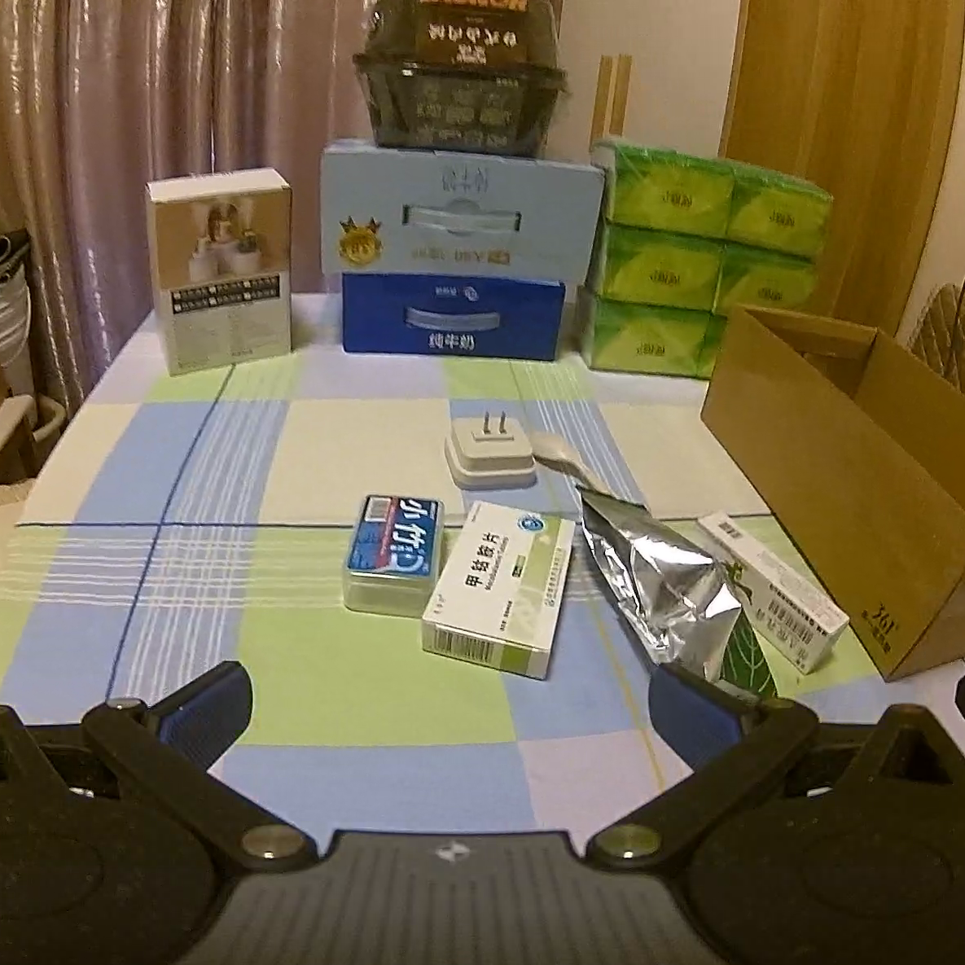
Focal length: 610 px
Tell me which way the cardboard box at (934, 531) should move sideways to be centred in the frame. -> left
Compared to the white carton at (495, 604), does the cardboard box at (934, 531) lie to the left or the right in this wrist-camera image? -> right
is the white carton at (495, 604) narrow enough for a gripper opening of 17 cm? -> Yep.
